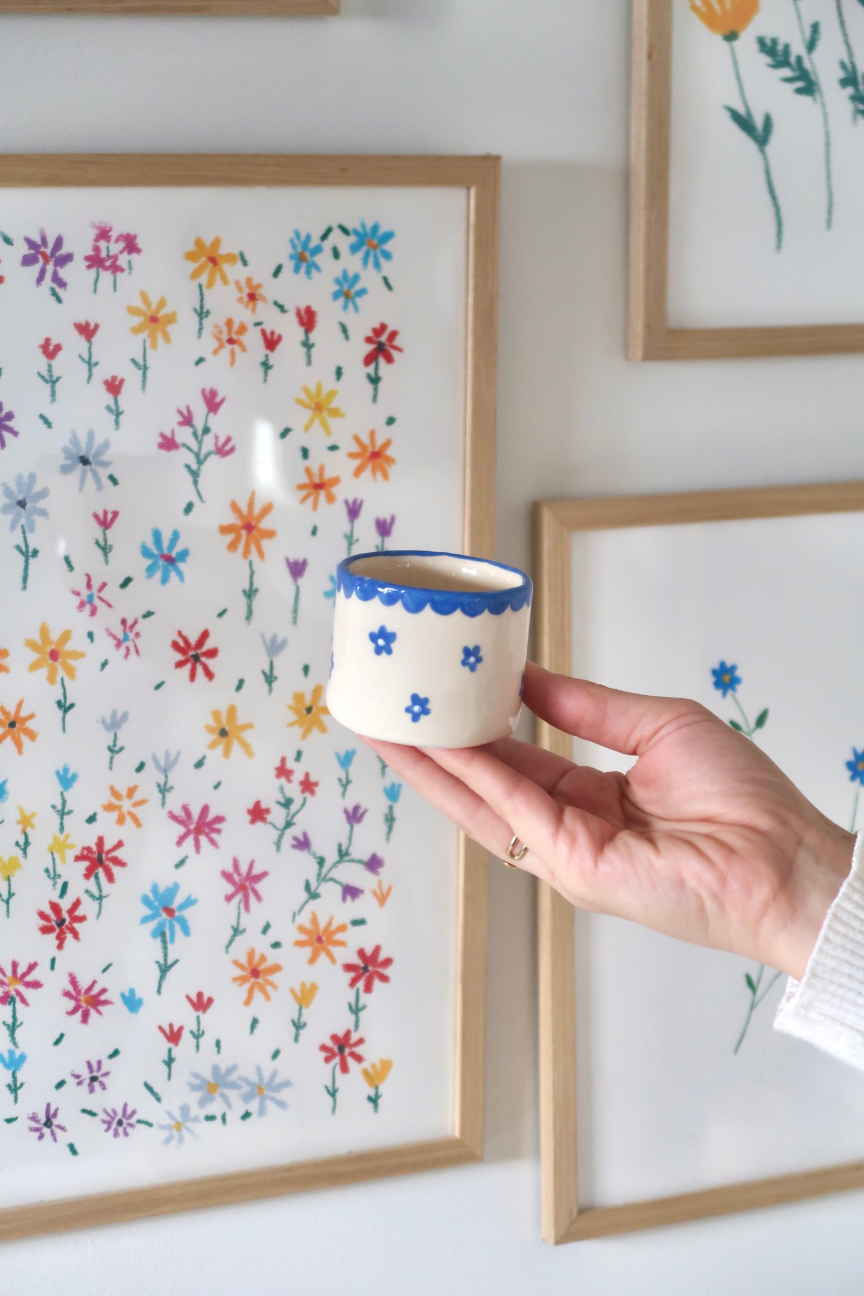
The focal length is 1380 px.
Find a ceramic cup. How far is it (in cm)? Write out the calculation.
Location: (428, 648)
Endpoints: (335, 641), (524, 653)
Apparent span = √((524 - 335)² + (653 - 641)²) = 189 px
True span ≈ 7.2 cm
Distance from the camera = focal length × true span / apparent span = 1380 × 7.2 / 189 = 52.6 cm
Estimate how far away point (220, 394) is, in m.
0.652
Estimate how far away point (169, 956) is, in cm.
68.4
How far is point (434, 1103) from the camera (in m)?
0.732
